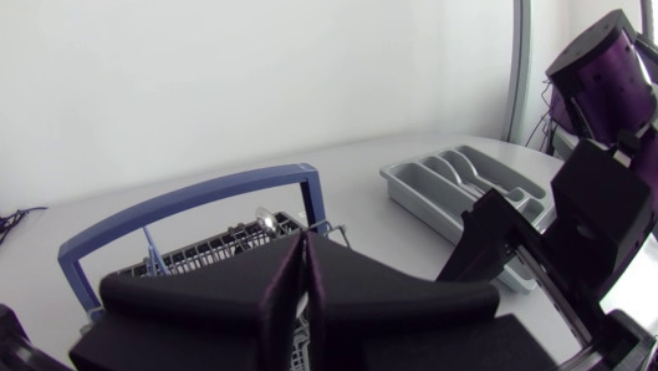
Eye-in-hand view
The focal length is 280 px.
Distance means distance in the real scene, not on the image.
Euclidean distance point <330, 91> to point <356, 198>	33 cm.
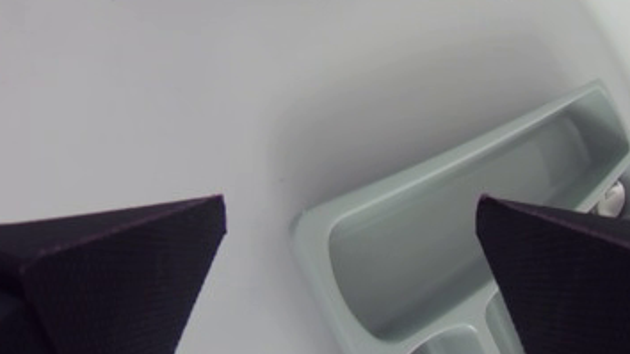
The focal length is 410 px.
Euclidean distance point <566, 121> to point <221, 201>	40 cm.
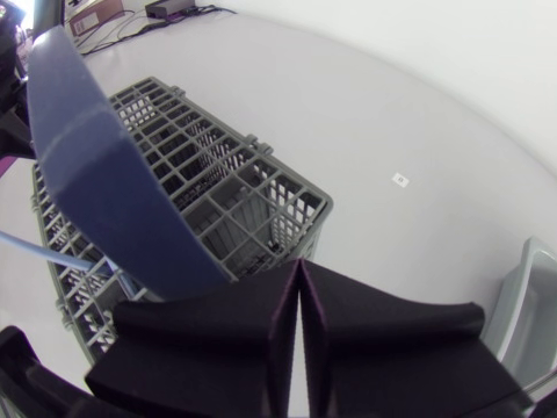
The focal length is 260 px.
Euclidean distance point <448, 193> to point <411, 51>	32 cm.
